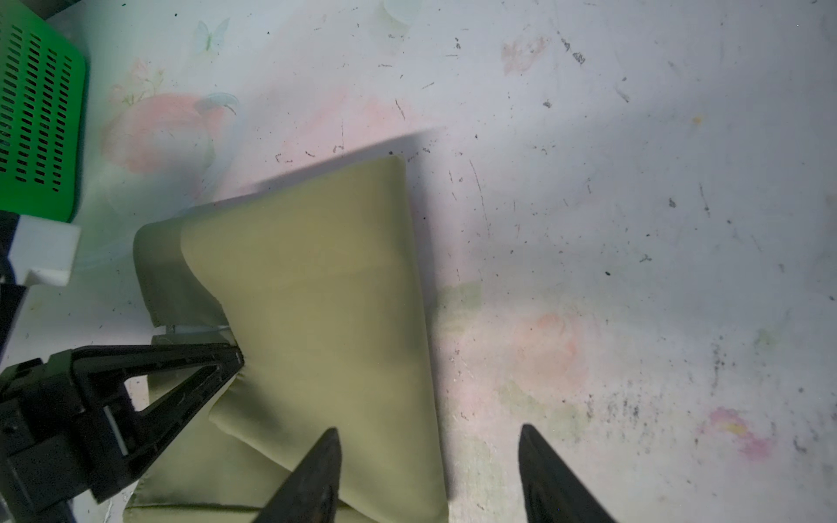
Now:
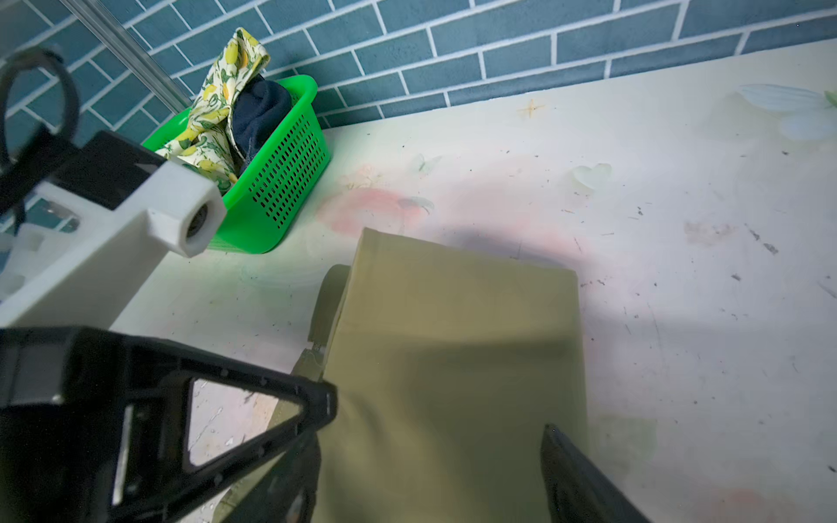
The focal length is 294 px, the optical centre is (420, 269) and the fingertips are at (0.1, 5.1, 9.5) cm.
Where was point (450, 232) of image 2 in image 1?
[265, 133]
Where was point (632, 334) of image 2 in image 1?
[458, 201]
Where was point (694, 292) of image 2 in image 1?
[510, 134]
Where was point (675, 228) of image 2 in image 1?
[492, 57]
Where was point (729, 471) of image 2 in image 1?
[535, 303]
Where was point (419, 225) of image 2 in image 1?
[228, 133]
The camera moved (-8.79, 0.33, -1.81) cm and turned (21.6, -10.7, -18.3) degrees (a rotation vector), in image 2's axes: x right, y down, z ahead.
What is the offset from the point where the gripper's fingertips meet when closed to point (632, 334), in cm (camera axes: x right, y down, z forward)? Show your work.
In image 1: (458, 201)
Lens distortion: small
Corrected for the turn = (458, 201) rotated by (-21.6, 10.7, 18.3) degrees = (518, 336)
Shift in x = 518 − 632 = -114 px
Pixels from centre = 518 − 420 = 98 px
Depth = (focal length × move right − pixels from centre × move ahead) ÷ shift = (294 × (-8.79) − 98 × (-1.81)) ÷ (-114) = (-2584.26 − (-177.38)) ÷ (-114) = -2406.88 ÷ (-114) = 21.1 cm
Right of the camera ≈ 15.2 cm
Down from the camera ≈ 4.4 cm
From the fingertips = (right, down, depth) − fingertips = (15.2, 4.4, 21.1) − (0.1, 5.1, 9.5) = (15.1, -0.7, 11.6) cm
Between the fingers? no
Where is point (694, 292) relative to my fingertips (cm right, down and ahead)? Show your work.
In image 1: (510, 134)
Lens distortion: small
Corrected for the turn = (510, 134) rotated by (-21.6, 10.7, 18.3) degrees = (586, 289)
Shift in x = 586 − 694 = -108 px
Pixels from centre = 586 − 420 = 166 px
Depth = (focal length × move right − pixels from centre × move ahead) ÷ shift = (294 × (-8.79) − 166 × (-1.81)) ÷ (-108) = (-2584.26 − (-300.46)) ÷ (-108) = -2283.8 ÷ (-108) = 21.1 cm
Right of the camera ≈ 19.6 cm
Down from the camera ≈ 1.5 cm
From the fingertips = (right, down, depth) − fingertips = (19.6, 1.5, 21.1) − (0.1, 5.1, 9.5) = (19.5, -3.6, 11.6) cm
Between the fingers? no
